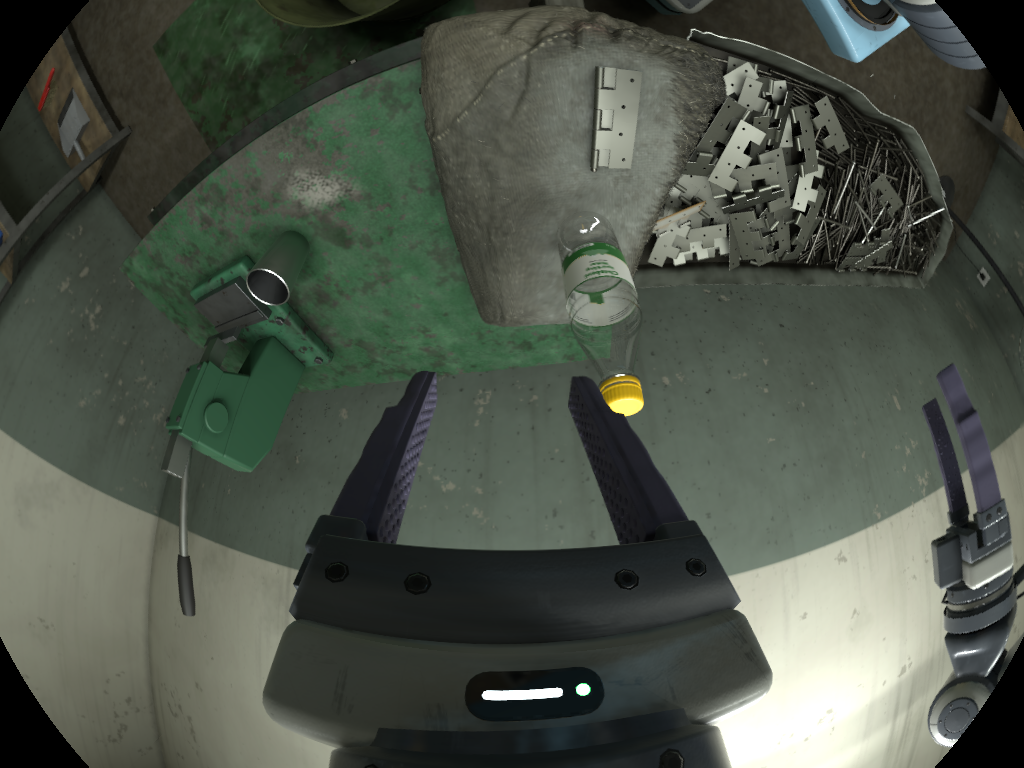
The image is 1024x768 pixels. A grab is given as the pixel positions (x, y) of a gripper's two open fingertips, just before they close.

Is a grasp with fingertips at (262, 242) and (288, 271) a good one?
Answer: No

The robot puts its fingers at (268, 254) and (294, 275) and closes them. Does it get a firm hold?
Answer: No

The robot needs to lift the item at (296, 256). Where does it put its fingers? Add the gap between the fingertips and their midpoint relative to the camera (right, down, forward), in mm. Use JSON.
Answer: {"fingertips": [[259, 248], [304, 275]], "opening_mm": 81, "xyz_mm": [-321, -170, 384]}

